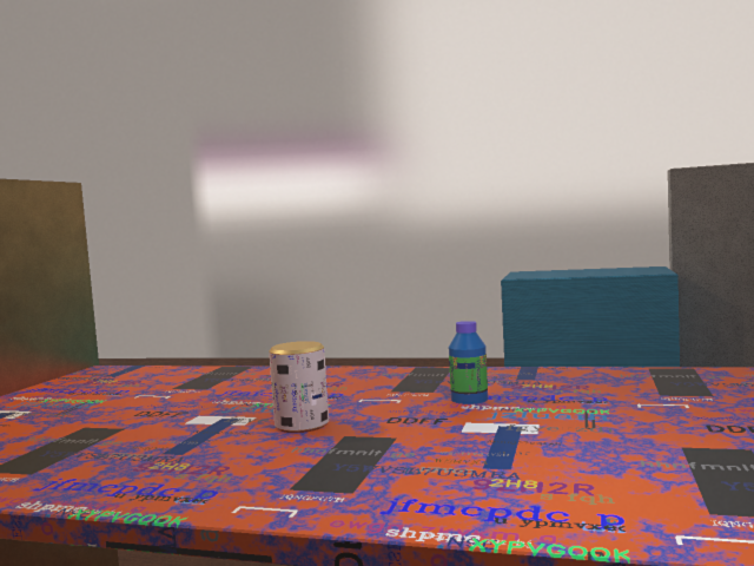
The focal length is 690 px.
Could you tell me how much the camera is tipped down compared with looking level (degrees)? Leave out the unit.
5
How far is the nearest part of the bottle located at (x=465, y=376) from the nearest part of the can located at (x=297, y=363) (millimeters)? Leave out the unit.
189
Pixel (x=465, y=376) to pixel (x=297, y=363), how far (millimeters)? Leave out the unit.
252
